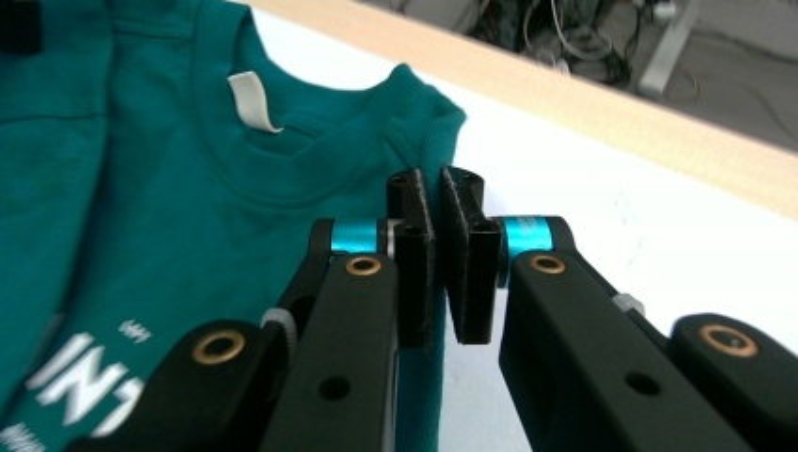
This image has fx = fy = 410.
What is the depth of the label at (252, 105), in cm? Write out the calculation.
Actual size ≈ 2.7 cm
Edge pixels: (239, 74), (263, 131)
Size in the image = √((263 - 239)² + (131 - 74)²) = 62 px
Depth = focal length × actual size / size in the image = 410 × 2.7 / 62 = 17.9 cm
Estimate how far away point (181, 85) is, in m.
0.200
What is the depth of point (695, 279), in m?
0.178
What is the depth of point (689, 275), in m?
0.180
